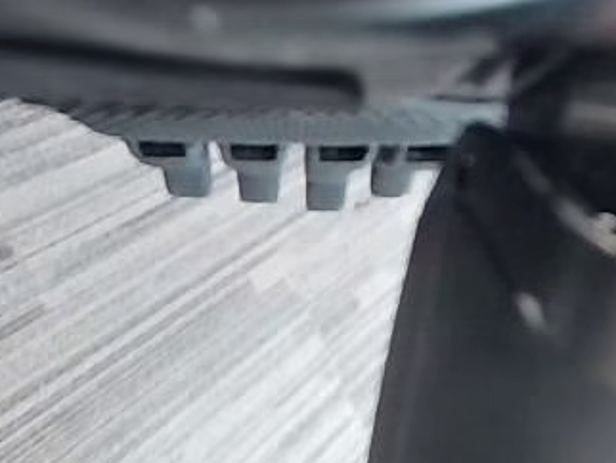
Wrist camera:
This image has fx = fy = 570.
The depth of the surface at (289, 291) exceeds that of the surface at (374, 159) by 714 mm.
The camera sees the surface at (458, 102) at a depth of 63 mm.
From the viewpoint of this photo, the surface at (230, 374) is 760 mm away.
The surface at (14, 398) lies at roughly 596 mm from the camera.
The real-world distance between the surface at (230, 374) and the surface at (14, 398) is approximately 262 mm.
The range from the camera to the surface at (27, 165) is 597 mm.
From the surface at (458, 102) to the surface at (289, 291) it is 773 mm.
